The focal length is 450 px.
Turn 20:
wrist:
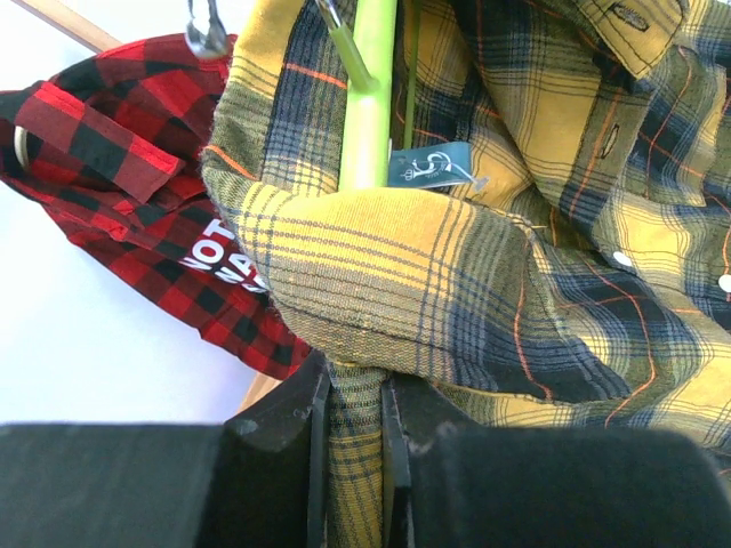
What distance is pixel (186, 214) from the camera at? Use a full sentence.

Along the camera's viewing axis, pixel (186, 214) is 54.1 centimeters out.

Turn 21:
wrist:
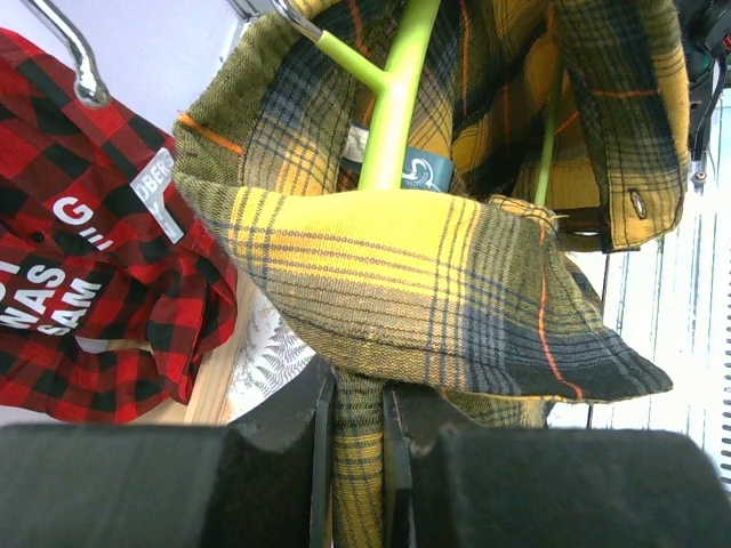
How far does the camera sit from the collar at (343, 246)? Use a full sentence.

Judging by eye, the collar at (343, 246) is 9.0 centimeters from the camera.

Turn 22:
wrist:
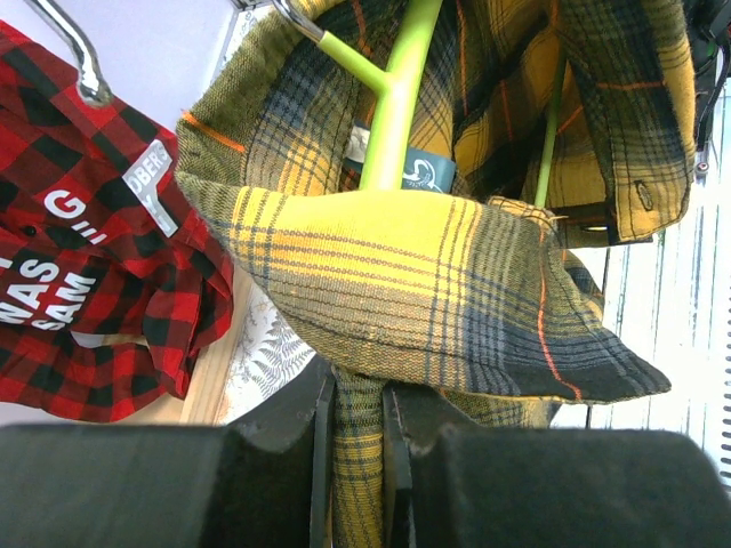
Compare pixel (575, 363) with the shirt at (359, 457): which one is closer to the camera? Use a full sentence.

Out of pixel (575, 363) and the shirt at (359, 457), closest to the camera is the shirt at (359, 457).

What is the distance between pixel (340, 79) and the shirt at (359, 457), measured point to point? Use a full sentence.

Going straight from pixel (340, 79) to the shirt at (359, 457) covers 9.1 centimeters.

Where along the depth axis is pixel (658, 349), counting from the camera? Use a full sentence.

The photo places pixel (658, 349) at a depth of 41.8 centimeters.

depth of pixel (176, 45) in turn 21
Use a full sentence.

Pixel (176, 45) in turn 21 is at a depth of 81.6 centimeters.

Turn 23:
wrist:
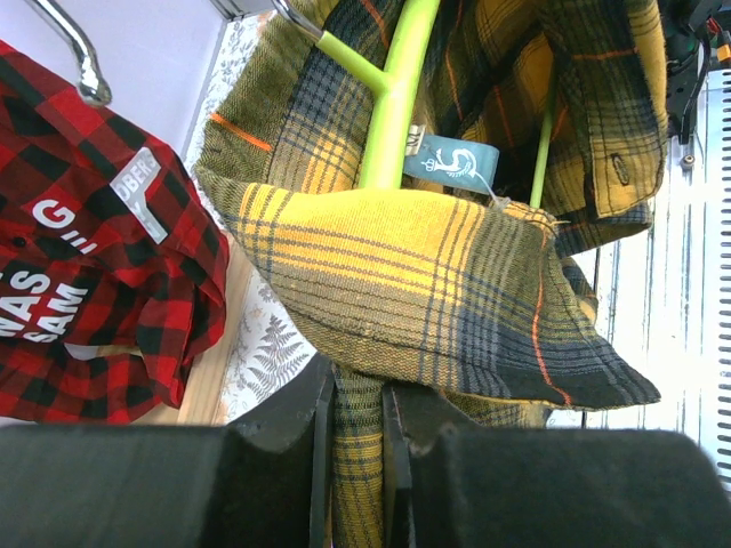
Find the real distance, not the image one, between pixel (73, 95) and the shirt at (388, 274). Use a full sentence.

The 3D distance between pixel (73, 95) and the shirt at (388, 274) comes to 41.1 centimeters.

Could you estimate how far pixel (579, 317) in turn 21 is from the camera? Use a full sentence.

The range from the camera to pixel (579, 317) in turn 21 is 12.5 centimeters.

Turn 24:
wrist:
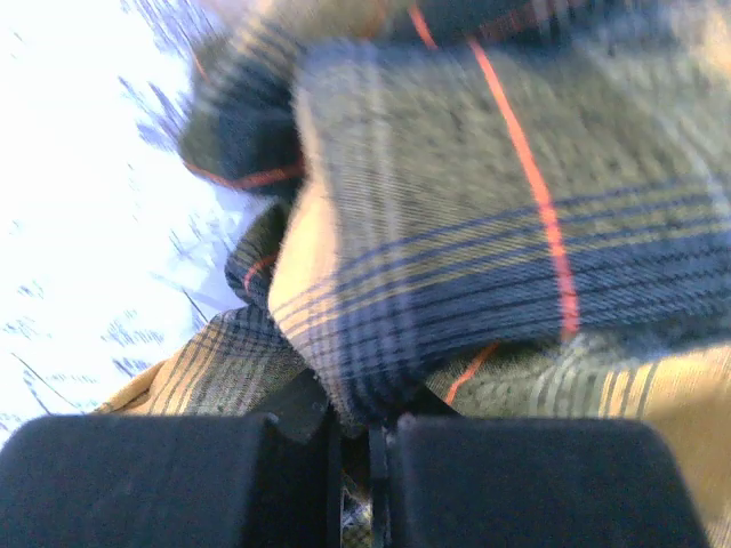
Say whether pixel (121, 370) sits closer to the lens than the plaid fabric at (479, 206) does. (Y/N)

N

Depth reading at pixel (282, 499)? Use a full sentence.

Seen from the camera, pixel (282, 499) lies at a depth of 4.4 centimeters.

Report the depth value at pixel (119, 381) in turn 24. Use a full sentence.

The range from the camera to pixel (119, 381) in turn 24 is 16.0 centimeters.

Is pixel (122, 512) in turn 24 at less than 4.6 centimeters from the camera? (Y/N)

Y

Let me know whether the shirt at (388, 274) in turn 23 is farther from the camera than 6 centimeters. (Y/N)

Y

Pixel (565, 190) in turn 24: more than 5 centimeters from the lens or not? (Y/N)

Y

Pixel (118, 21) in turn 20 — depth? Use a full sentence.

Seen from the camera, pixel (118, 21) in turn 20 lies at a depth of 54.0 centimeters.

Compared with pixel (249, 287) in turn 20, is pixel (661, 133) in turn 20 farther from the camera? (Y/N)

N

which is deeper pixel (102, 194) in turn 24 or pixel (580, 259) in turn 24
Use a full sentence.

For pixel (102, 194) in turn 24 versus pixel (580, 259) in turn 24, the deeper object is pixel (102, 194) in turn 24.

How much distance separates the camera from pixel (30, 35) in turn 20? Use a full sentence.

The photo places pixel (30, 35) in turn 20 at a depth of 45.4 centimeters.

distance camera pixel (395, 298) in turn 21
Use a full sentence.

From the lens, pixel (395, 298) in turn 21 is about 9.1 centimeters away.

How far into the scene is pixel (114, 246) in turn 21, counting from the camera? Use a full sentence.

Relative to the camera, pixel (114, 246) in turn 21 sits at a depth of 50.7 centimeters.

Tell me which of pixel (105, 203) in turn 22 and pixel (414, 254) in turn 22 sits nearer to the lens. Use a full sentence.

Pixel (105, 203) in turn 22 and pixel (414, 254) in turn 22 differ in depth, and the closer of them is pixel (414, 254) in turn 22.

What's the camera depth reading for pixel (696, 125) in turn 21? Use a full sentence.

From where the picture was taken, pixel (696, 125) in turn 21 is about 45.9 centimeters away.

